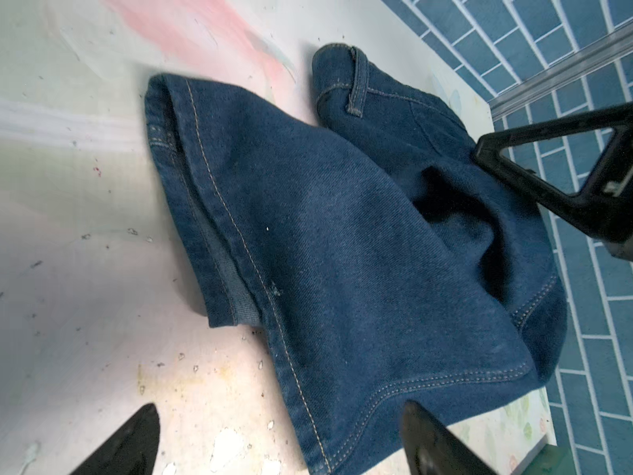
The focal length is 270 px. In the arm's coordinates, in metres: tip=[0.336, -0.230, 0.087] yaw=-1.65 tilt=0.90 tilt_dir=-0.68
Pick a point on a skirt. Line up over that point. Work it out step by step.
Skirt: at (319, 246)
Going straight down, the gripper lands at: (206, 369)
Error right in the picture ≈ 0.044 m
Error up in the picture ≈ 0.064 m
Picture right, in the arm's axes = (cos(yaw), sin(yaw)) = (cos(-1.65), sin(-1.65)) = (-0.079, -0.997)
Picture up, in the arm's axes = (-sin(yaw), cos(yaw)) = (0.997, -0.079)
Move = error right × picture right + error up × picture up = 0.044 × (-0.079, -0.997) + 0.064 × (0.997, -0.079) = (0.060, -0.049) m
Goal = tip + move = (0.336, -0.230) + (0.060, -0.049) = (0.396, -0.279) m
Distance to move = √(0.060² + (-0.049)²) = 0.077 m
Lined up before the move (within 0.02 m)? 0.077 ≥ 0.02, so no
